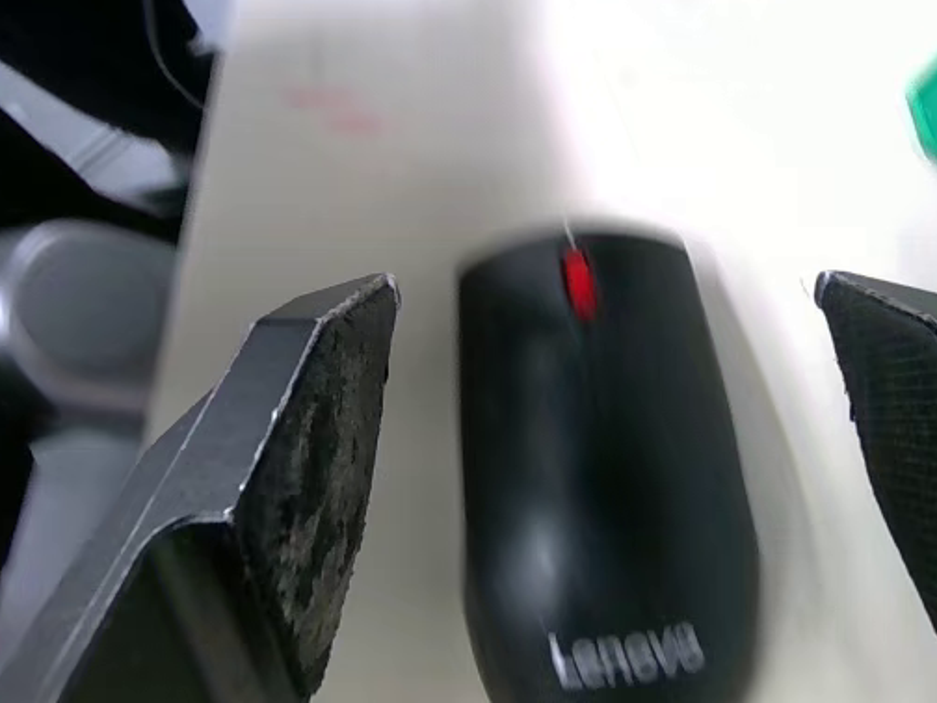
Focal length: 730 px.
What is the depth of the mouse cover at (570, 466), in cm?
15.2
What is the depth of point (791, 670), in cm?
14.7
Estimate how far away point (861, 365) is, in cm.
9.0
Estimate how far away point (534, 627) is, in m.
0.13
